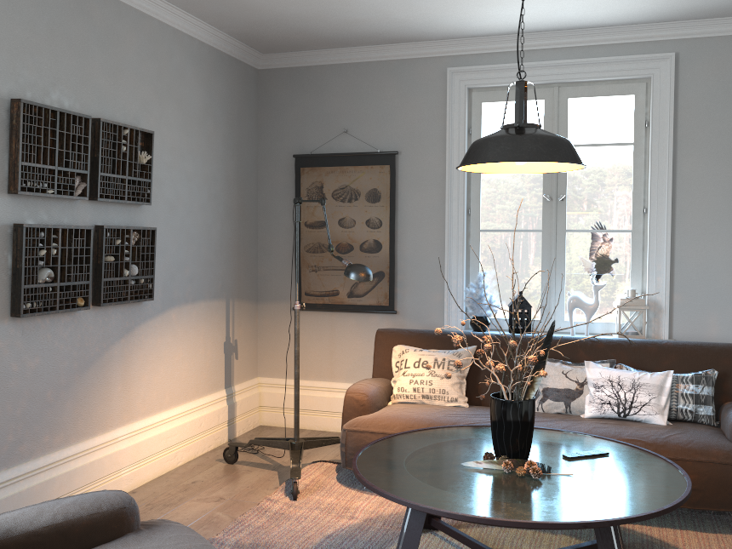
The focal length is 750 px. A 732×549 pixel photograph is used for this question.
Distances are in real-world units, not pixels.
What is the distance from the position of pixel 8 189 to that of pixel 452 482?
2261mm

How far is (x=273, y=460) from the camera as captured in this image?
4726mm

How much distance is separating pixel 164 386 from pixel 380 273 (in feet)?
5.50

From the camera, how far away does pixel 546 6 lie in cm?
435

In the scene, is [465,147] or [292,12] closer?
[292,12]

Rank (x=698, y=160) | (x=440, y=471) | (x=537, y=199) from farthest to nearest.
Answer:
(x=537, y=199)
(x=698, y=160)
(x=440, y=471)

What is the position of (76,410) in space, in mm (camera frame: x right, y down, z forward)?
(-1446, 679, 3761)

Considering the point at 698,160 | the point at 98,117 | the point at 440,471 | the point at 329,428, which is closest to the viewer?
the point at 440,471

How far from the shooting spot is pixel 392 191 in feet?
17.3

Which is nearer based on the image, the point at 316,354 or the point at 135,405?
the point at 135,405

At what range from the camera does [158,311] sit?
175 inches

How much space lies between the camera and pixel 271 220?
5606mm

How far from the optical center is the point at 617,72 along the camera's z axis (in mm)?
4808

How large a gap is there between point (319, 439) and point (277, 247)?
1.63 meters

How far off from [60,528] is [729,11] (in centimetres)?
439

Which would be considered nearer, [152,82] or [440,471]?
[440,471]

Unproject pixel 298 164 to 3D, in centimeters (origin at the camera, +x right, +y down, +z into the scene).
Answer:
(-49, -80, 547)

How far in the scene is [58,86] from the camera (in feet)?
11.8

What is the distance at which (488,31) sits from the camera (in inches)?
192

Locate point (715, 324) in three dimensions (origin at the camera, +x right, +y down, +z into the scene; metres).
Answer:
(2.17, 0.31, 4.69)

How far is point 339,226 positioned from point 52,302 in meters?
2.33

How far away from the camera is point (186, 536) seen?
2.34 meters

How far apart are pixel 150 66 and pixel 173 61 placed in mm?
251
